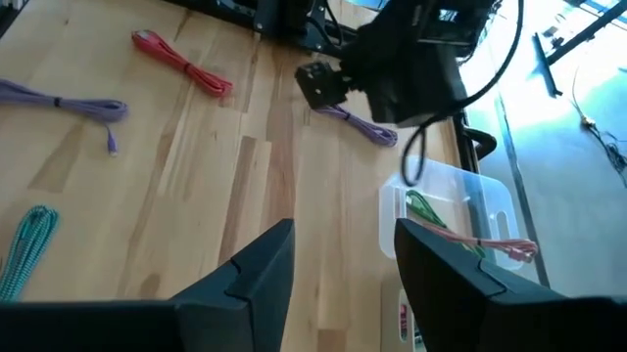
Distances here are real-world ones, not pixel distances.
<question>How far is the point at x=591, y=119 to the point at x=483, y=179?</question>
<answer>about 3.034 m</answer>
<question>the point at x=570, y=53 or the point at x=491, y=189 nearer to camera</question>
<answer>the point at x=491, y=189</answer>
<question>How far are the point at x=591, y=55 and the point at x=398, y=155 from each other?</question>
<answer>about 3.956 m</answer>
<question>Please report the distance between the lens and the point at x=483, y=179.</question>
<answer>about 0.504 m</answer>
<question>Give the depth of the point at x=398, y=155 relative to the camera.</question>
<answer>about 0.561 m</answer>
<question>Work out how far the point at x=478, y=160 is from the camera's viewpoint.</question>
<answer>about 0.632 m</answer>
